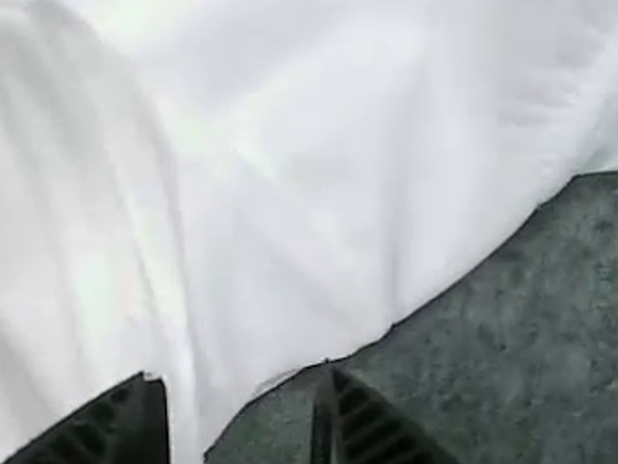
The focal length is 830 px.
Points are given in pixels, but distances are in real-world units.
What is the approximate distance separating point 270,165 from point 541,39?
7.7 centimetres

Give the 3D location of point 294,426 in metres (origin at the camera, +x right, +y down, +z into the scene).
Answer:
(-0.004, 0.049, 0.207)

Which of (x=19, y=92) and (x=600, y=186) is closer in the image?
(x=19, y=92)

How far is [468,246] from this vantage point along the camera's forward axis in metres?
0.21

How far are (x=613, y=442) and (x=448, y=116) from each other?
0.11 m

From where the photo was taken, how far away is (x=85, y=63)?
17.4 centimetres

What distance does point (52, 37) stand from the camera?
17.1 centimetres

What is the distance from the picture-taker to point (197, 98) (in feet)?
0.61

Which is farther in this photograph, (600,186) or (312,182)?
(600,186)

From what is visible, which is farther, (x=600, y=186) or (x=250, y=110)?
(x=600, y=186)

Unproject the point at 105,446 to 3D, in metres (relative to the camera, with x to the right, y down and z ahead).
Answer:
(-0.028, 0.029, 0.110)

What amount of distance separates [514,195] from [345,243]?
0.04m

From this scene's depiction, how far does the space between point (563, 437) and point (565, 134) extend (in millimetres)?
83

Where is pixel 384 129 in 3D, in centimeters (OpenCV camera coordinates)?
(1.7, -2.4, 20.1)

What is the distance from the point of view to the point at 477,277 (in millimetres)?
221

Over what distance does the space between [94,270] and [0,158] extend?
30mm

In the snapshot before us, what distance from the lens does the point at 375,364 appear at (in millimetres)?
213

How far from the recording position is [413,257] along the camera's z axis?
0.674ft

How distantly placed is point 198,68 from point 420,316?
8.4 cm

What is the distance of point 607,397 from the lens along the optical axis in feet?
0.78

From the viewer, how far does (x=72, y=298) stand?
0.17 metres
